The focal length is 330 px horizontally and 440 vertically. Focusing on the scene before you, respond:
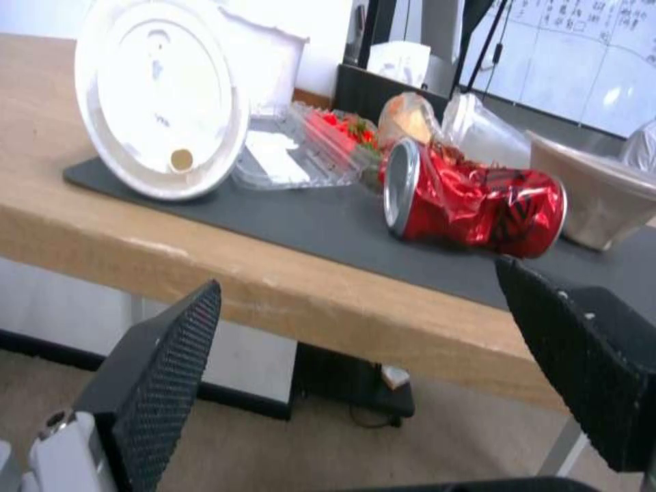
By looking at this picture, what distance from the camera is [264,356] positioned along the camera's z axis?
976mm

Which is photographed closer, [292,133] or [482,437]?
[292,133]

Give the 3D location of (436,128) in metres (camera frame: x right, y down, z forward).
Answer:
(0.154, -0.131, 0.475)

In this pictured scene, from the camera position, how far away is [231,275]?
161mm

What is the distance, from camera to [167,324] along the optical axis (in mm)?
88

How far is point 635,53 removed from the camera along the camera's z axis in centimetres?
220.9

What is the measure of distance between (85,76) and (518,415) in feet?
5.161

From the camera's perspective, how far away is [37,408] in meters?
0.881

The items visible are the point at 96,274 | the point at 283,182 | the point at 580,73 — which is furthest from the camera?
the point at 580,73

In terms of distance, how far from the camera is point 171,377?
86mm

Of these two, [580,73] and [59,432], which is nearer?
[59,432]

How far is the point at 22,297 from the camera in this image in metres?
0.929

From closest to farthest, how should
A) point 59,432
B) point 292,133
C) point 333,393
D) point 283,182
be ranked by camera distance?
1. point 59,432
2. point 283,182
3. point 292,133
4. point 333,393

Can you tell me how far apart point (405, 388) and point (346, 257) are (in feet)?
3.495

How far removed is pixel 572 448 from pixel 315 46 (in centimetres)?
102.9

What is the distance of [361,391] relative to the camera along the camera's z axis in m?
1.107

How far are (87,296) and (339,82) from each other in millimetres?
828

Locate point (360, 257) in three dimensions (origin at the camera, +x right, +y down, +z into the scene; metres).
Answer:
(0.020, 0.003, 0.203)

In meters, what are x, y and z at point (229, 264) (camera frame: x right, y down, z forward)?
(-0.049, 0.005, 0.164)

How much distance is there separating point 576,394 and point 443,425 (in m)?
1.246

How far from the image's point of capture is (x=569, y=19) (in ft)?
7.083

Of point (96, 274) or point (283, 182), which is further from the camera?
point (283, 182)

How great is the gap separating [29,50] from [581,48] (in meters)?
2.864
